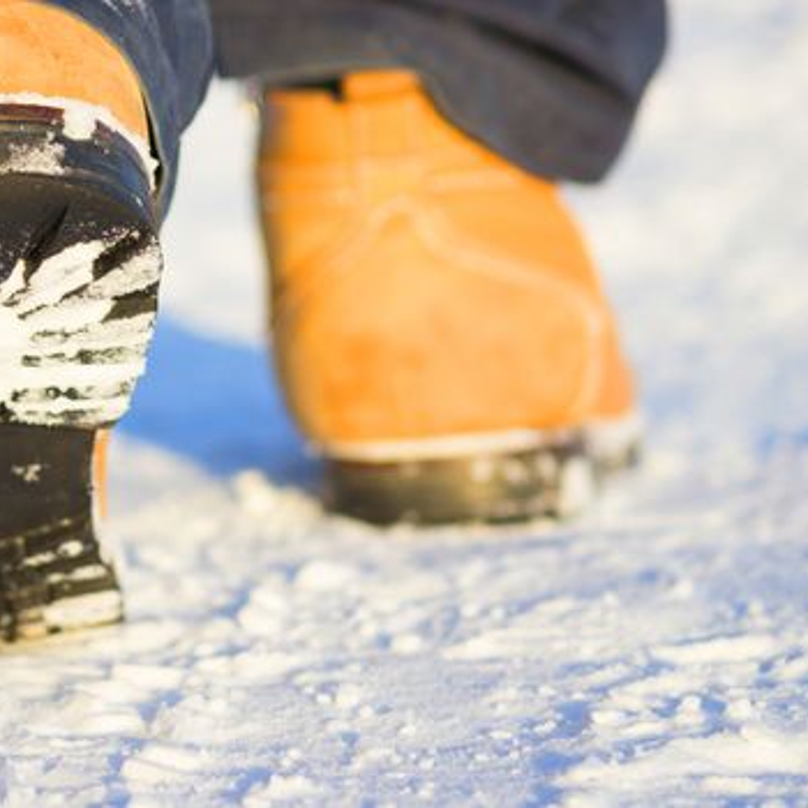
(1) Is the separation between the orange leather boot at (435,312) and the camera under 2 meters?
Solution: yes
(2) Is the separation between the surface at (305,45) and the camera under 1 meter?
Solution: yes
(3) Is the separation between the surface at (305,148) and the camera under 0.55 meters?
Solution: no
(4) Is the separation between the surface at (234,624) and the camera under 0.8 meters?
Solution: yes
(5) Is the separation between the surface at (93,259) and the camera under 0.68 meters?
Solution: yes
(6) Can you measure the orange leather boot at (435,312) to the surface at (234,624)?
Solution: 17.1 centimeters
